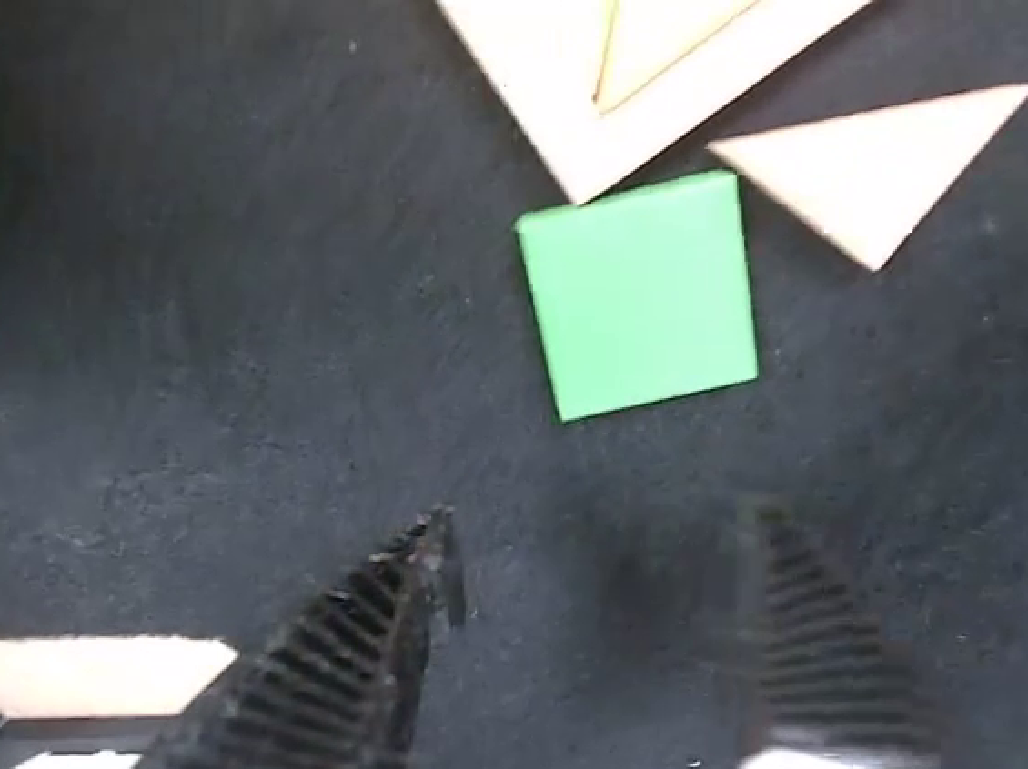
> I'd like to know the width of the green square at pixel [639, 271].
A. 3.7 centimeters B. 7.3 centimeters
A. 3.7 centimeters
